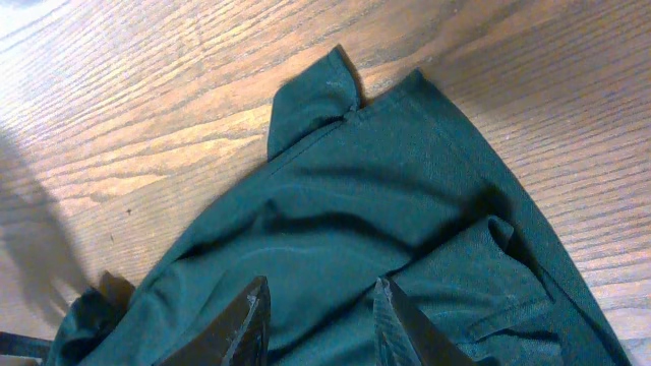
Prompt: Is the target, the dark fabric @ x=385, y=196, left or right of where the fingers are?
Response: right

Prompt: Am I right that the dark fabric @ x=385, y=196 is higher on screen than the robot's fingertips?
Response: yes

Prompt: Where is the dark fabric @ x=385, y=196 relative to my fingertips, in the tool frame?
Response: 0.041 m right, 0.029 m down and 0.123 m forward

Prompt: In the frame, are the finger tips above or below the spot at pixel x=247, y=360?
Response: above

